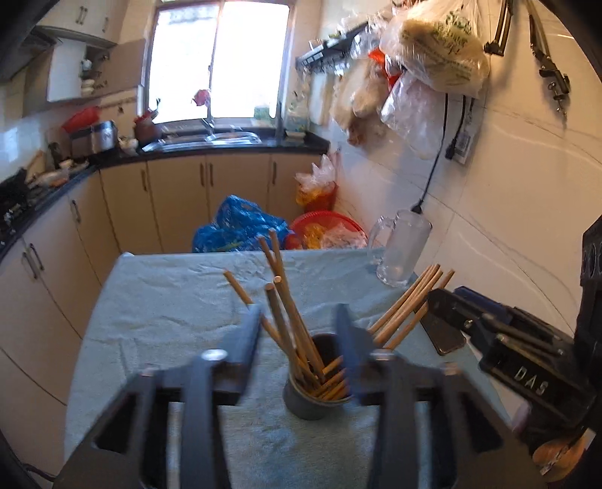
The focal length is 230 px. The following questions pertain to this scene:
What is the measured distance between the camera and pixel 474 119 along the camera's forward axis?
381mm

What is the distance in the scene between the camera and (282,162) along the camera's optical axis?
1.280 metres

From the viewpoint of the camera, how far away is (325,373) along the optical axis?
225mm

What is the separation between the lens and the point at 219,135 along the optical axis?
4.575ft

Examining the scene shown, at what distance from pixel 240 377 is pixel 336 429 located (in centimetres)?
25.0

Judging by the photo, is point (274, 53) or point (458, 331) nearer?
point (458, 331)

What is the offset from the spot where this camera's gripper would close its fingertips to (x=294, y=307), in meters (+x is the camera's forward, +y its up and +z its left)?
(0.069, -0.015, 0.004)

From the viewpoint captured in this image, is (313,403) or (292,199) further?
(292,199)

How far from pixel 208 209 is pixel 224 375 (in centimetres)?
138.7

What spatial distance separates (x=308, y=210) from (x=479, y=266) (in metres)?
0.934

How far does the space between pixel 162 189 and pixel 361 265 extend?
3.978ft

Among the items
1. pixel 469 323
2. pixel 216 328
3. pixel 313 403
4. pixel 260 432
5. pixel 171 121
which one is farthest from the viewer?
pixel 171 121

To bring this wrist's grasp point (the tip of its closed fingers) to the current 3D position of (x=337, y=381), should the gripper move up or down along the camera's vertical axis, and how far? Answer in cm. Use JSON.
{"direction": "down", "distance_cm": 10.2}

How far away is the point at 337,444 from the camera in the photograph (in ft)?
0.688

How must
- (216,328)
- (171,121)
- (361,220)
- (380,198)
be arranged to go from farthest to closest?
(171,121)
(361,220)
(380,198)
(216,328)

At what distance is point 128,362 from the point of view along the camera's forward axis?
0.804 feet

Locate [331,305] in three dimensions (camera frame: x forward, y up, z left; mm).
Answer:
(413, -99, -59)

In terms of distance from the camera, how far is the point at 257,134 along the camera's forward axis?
60.56 inches

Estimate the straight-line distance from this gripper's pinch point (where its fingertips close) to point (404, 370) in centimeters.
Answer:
7.1

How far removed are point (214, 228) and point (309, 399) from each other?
0.683 m

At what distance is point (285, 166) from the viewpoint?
129.9cm

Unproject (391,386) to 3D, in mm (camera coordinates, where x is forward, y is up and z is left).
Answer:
(66, -47, -32)

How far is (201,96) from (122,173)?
713 mm

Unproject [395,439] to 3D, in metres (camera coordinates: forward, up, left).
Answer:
(0.044, -0.052, -0.027)

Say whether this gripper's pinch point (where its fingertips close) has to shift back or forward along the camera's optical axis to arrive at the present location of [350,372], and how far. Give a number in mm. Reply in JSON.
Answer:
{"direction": "back", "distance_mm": 50}

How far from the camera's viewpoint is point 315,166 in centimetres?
110.2

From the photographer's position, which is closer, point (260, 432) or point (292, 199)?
point (260, 432)
